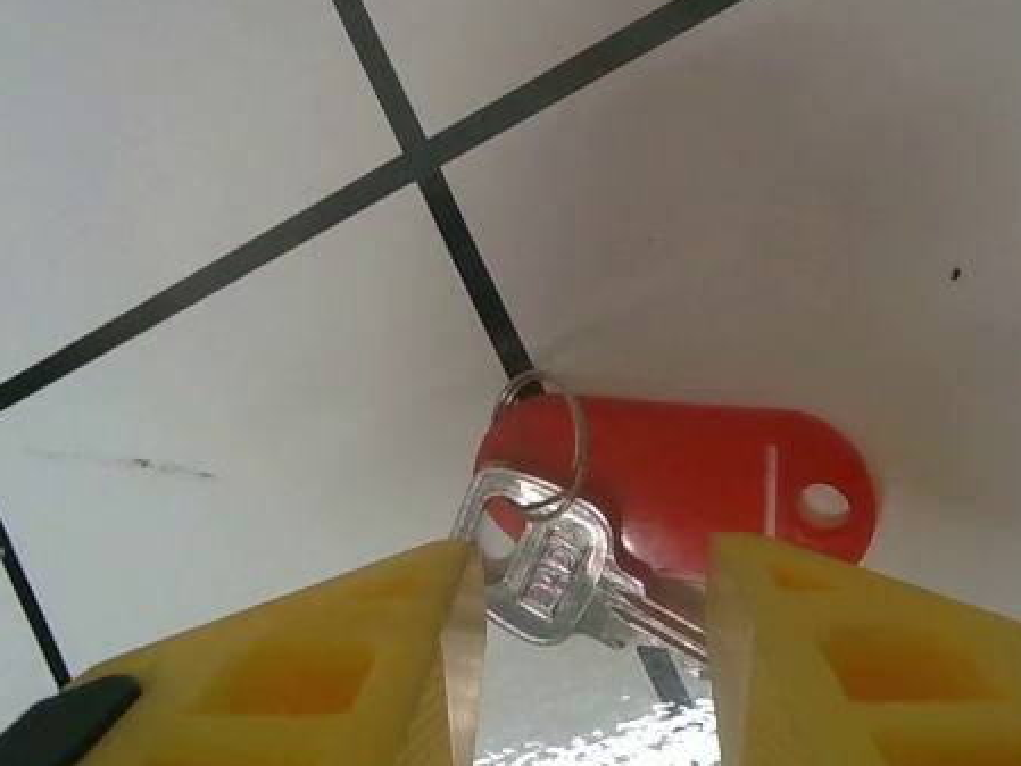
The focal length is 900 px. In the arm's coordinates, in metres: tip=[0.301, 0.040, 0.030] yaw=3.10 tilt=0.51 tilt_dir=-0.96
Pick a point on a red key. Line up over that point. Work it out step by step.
Red key: at (649, 514)
Where the gripper would land: (637, 523)
Gap right in the image ≈ 0.002 m
Gap up in the image ≈ 0.001 m
Image right, in the arm's axes = (cos(yaw), sin(yaw)) = (cos(3.10), sin(3.10)) = (-0.999, 0.042)
Image up, in the arm's axes = (-sin(yaw), cos(yaw)) = (-0.042, -0.999)
Move = gap right × image right + gap up × image up = 0.002 × (-0.999, 0.042) + 0.001 × (-0.042, -0.999) = (-0.002, -0.001) m
Target = tip + move = (0.301, 0.040) + (-0.002, -0.001) = (0.299, 0.039) m
Distance to move = √((-0.002)² + (-0.001)²) = 0.002 m
Lined up before the move (within 0.02 m)? 0.002 < 0.02, so yes
